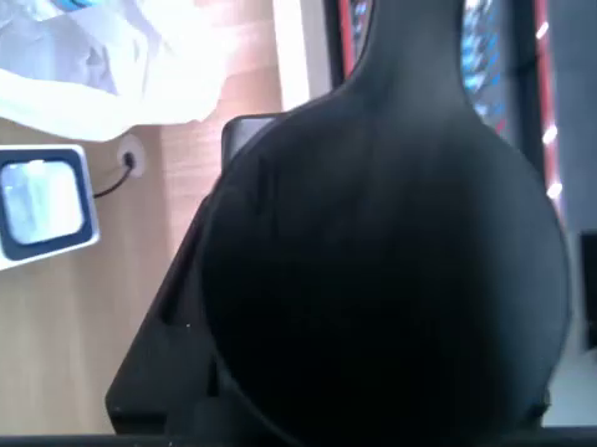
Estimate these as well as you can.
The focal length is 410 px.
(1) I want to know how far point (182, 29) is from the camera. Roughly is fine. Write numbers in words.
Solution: forty-one centimetres
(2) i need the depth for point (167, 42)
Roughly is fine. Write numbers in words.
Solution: forty-two centimetres
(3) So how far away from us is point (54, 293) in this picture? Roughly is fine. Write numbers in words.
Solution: forty-one centimetres
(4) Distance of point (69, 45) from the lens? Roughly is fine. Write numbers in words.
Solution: forty-one centimetres
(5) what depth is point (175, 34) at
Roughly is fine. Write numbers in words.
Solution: forty-one centimetres
